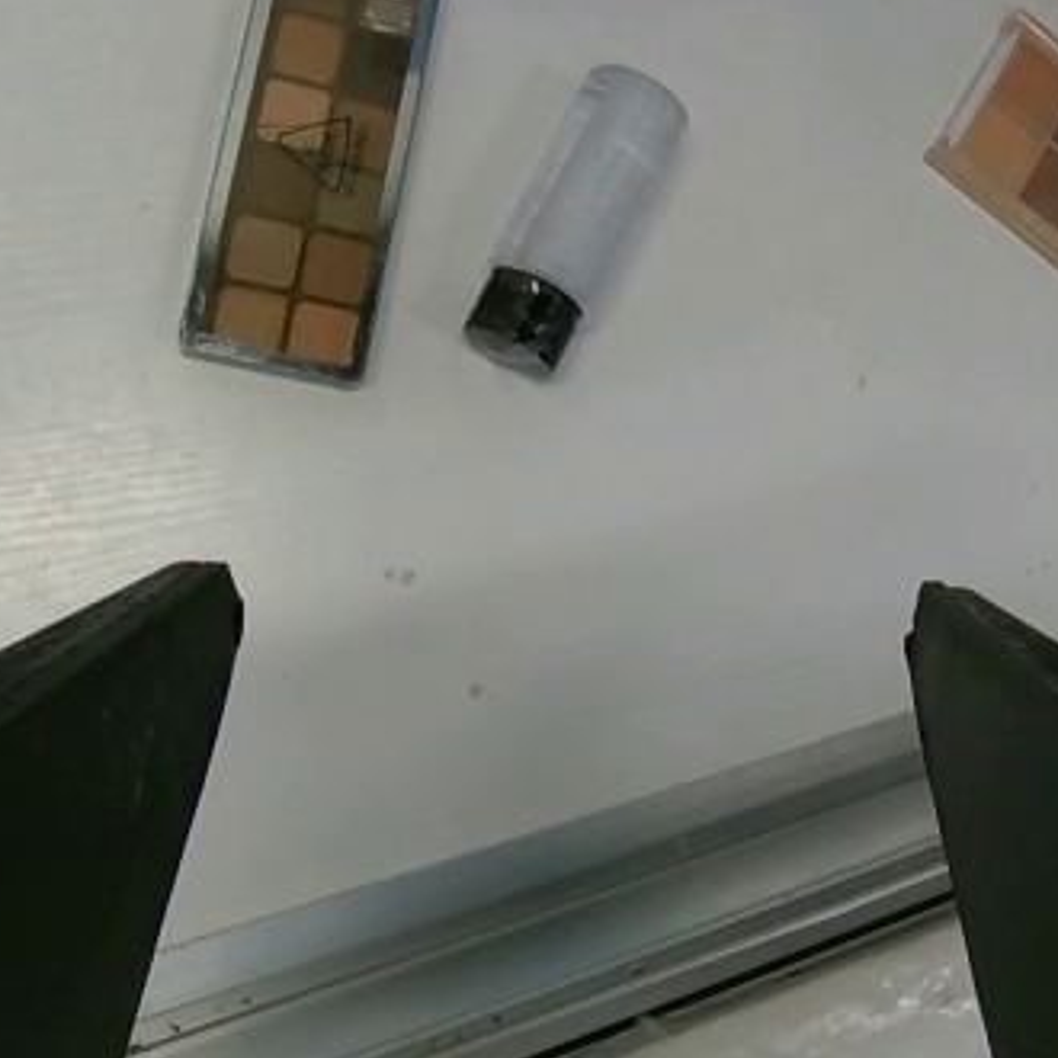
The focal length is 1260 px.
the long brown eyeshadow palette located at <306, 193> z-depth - 36.3cm
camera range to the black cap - 35.3cm
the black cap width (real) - 2.7cm
